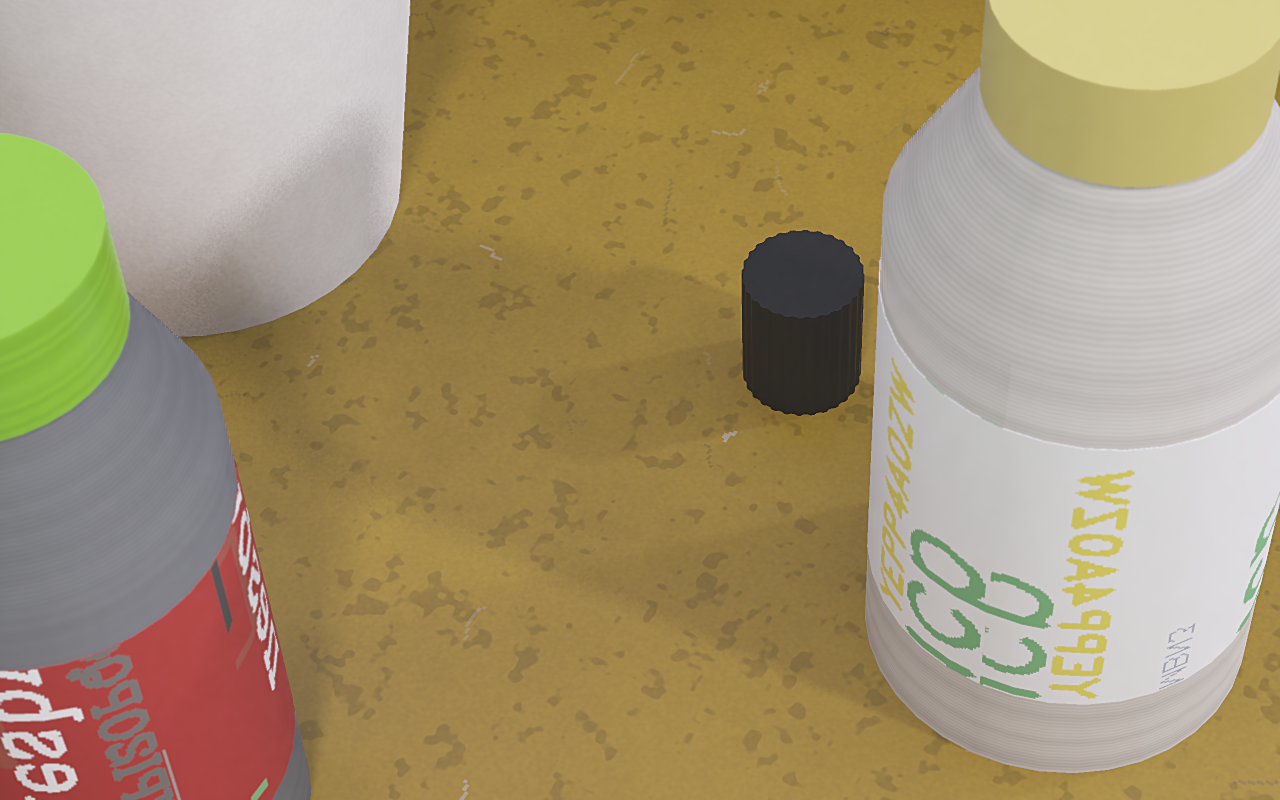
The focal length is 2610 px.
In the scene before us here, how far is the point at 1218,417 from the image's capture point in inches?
10.82

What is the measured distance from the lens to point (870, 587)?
32.9 cm

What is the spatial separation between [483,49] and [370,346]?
6.5 centimetres

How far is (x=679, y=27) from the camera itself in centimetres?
41.7

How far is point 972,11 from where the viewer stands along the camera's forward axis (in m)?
0.417

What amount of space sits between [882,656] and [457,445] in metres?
0.069

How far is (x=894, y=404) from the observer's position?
11.58 inches

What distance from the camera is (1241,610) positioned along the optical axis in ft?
1.025

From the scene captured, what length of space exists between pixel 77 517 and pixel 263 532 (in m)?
0.096

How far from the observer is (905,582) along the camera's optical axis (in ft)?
1.025

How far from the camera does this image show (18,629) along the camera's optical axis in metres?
0.260

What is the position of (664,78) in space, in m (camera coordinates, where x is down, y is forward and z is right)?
(-0.050, 0.409, 0.004)

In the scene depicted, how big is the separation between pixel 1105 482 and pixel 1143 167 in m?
0.039

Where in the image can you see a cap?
[802,322]

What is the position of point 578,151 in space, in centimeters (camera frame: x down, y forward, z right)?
(-3.8, 39.9, -0.9)

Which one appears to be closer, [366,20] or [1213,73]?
[1213,73]

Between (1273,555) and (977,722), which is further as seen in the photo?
(1273,555)

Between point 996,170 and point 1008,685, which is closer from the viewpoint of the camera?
point 996,170
